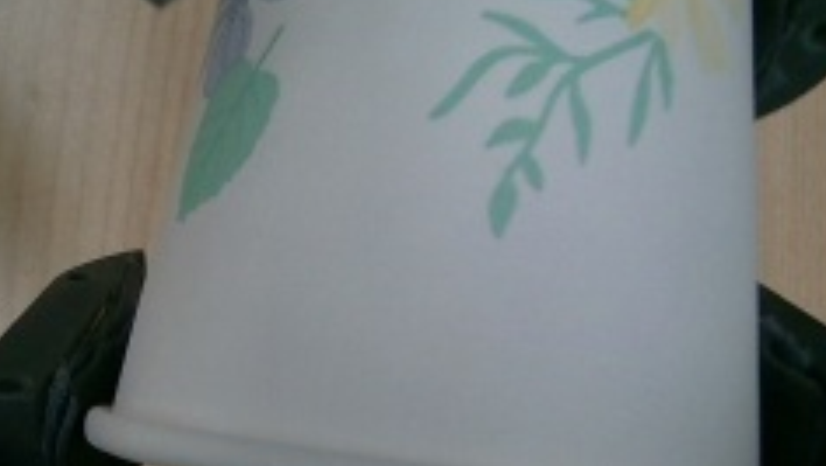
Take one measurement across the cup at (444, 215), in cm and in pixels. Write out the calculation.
Real size ≈ 4.7 cm
Opposite edges: (180, 215), (754, 215)
Size in the image = 754 - 180 = 574 px
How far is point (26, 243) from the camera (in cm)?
16.3
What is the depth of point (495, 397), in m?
0.050
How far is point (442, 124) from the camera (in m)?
0.054
